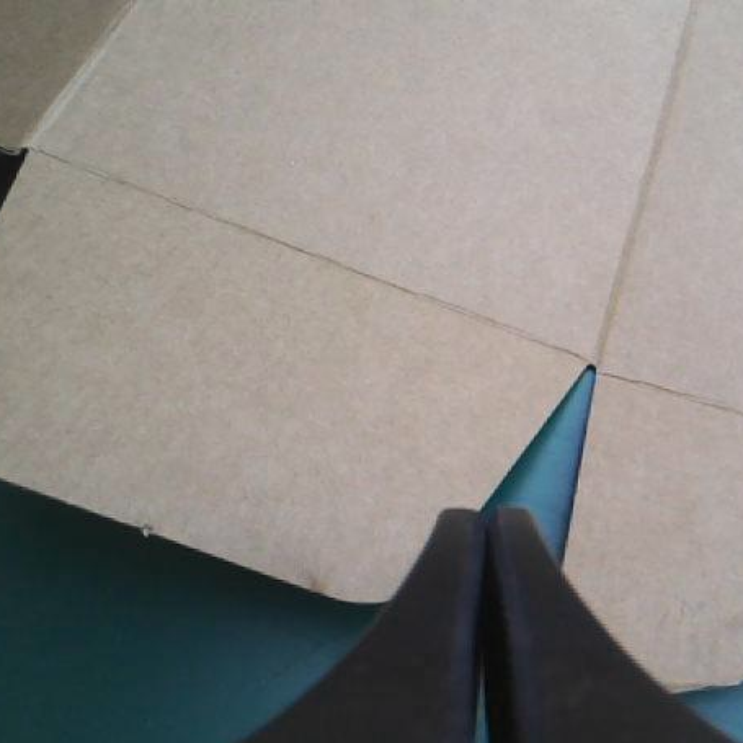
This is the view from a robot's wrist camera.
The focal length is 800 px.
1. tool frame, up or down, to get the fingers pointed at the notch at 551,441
Down
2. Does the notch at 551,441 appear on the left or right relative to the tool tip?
Right
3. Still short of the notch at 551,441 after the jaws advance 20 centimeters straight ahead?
No
